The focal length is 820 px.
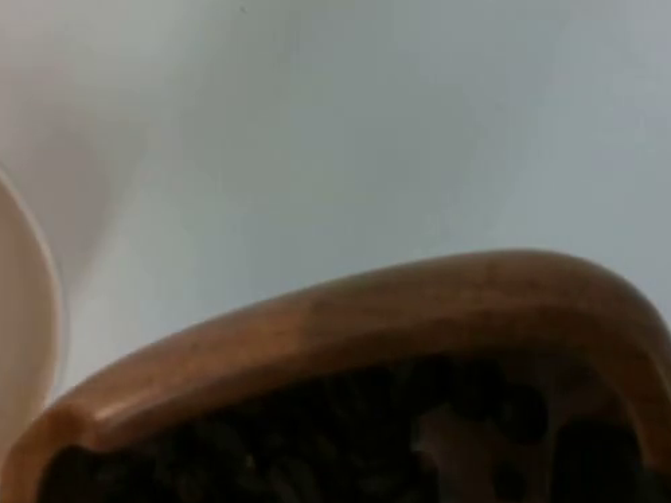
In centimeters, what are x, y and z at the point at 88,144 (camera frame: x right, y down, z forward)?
(-11.0, -4.7, 36.4)

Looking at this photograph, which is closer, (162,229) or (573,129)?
(162,229)

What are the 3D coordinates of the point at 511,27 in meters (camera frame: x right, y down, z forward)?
(0.084, -0.107, 0.395)

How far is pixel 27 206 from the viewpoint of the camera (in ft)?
1.175

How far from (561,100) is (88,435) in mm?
329

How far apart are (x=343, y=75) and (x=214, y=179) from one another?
7.7cm

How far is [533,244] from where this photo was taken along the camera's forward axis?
1.287 feet

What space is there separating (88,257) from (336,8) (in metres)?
0.161

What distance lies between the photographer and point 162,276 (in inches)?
14.45

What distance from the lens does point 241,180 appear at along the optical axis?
1.226 ft

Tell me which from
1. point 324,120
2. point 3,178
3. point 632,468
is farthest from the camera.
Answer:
point 324,120

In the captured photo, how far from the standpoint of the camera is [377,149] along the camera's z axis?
383 mm

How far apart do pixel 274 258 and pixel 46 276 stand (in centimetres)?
9.9

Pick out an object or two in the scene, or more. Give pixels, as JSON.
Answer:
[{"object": "cup", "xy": [441, 318]}]

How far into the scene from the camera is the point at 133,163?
367mm

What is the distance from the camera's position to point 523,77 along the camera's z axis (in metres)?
0.395

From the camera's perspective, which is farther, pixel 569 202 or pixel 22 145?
pixel 569 202

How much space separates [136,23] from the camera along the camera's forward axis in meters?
0.369
